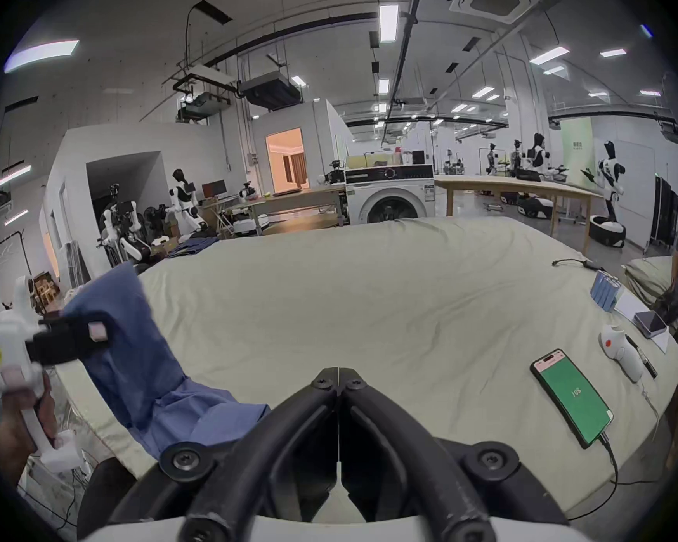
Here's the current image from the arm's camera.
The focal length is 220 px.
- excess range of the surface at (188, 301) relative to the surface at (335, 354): 21 cm.
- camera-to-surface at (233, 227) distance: 405 cm.
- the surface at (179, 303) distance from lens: 53 cm.
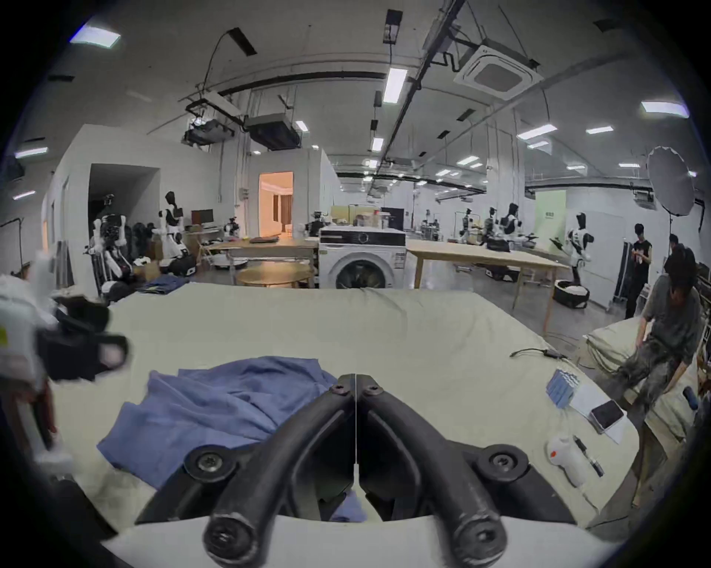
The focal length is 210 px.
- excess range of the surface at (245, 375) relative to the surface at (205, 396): 9 cm.
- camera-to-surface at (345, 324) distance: 69 cm.
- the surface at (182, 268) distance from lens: 277 cm.
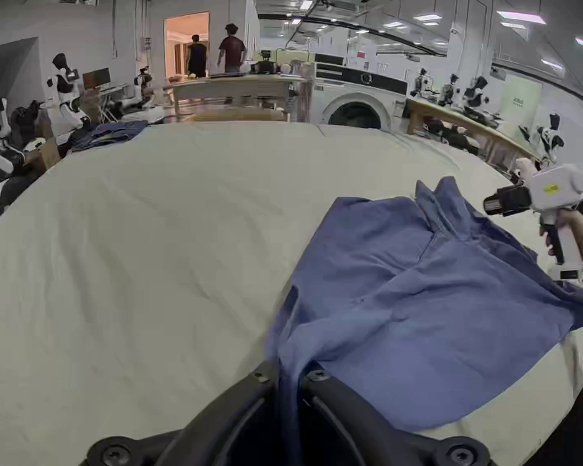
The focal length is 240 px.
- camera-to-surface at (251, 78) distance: 116 cm.
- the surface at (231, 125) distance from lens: 81 cm.
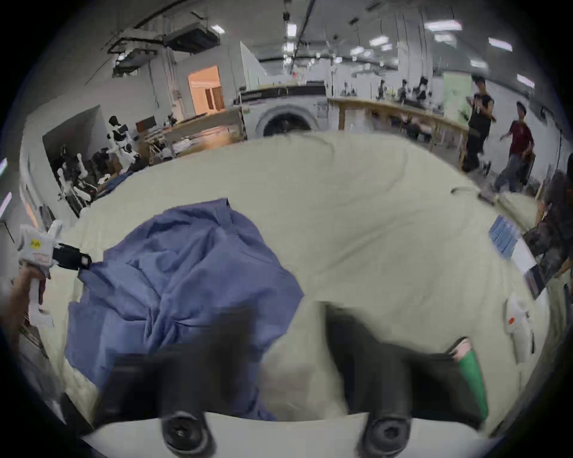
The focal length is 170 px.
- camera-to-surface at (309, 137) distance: 64 cm.
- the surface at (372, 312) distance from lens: 16 cm.
